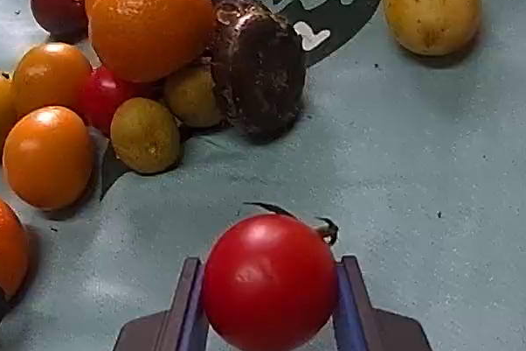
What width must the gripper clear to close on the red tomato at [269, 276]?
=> 0.028 metres
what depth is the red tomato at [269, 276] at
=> 0.103 metres
